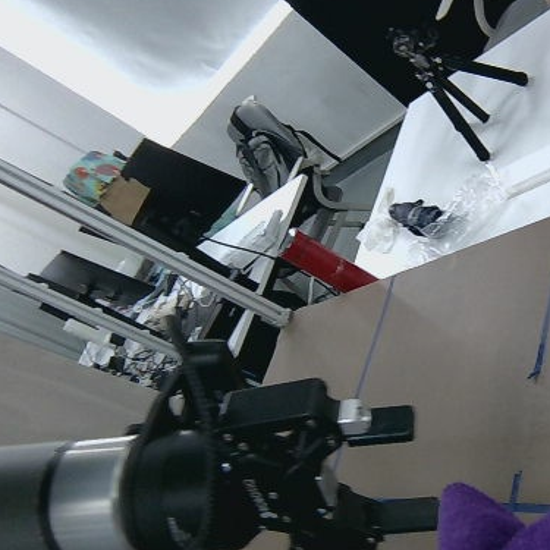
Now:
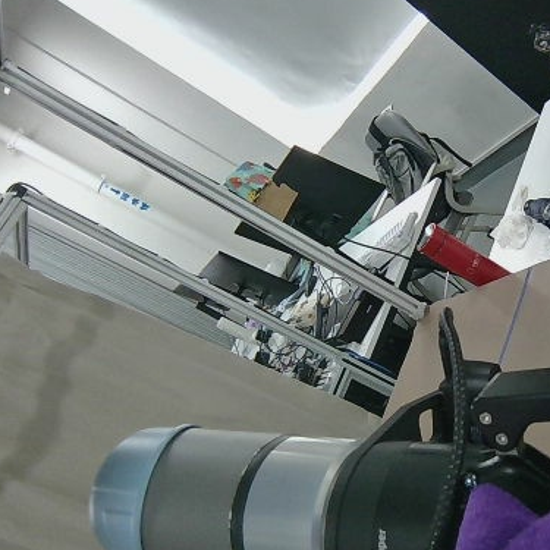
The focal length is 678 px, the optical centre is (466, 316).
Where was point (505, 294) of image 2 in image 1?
[368, 302]
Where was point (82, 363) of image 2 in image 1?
out of view
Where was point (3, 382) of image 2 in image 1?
out of view
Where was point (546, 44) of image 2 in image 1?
[405, 49]
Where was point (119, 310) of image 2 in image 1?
out of view
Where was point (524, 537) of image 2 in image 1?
on the gripper
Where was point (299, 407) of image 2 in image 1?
hidden
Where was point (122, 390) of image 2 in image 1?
out of view
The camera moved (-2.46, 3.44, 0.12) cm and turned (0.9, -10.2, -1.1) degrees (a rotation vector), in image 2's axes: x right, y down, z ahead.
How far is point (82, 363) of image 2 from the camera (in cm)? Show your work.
Same point in image 1: out of view, so can't triangulate
Depth ≈ 152.6 cm
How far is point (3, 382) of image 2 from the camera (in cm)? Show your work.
Same point in image 1: out of view, so can't triangulate
Depth ≈ 139.7 cm
